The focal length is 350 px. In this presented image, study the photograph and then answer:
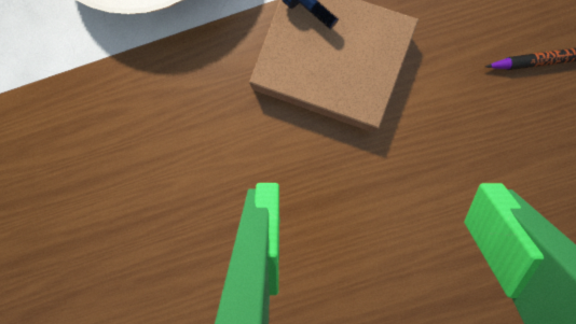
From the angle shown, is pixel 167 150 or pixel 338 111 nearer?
pixel 338 111

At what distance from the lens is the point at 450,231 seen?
0.743 ft

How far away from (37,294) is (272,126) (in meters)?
0.197

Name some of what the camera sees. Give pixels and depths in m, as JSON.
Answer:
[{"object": "box", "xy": [334, 58], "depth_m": 0.210}, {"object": "pen", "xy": [558, 56], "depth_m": 0.220}]

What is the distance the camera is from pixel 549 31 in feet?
0.751

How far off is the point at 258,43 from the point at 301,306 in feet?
0.580

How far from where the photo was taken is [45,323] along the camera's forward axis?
230 mm

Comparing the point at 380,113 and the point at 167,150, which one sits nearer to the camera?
the point at 380,113

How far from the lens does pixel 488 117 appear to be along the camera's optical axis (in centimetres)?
22.8

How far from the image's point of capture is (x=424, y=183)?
0.747 ft

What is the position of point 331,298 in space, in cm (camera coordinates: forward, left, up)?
(22.7, -2.8, -8.9)

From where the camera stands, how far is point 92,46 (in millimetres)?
235

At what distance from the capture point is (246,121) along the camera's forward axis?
23.1cm

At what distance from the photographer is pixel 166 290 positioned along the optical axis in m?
0.229

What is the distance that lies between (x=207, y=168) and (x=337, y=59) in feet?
0.357

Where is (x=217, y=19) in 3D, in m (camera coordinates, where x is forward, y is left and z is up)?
(0.233, 0.048, 0.097)
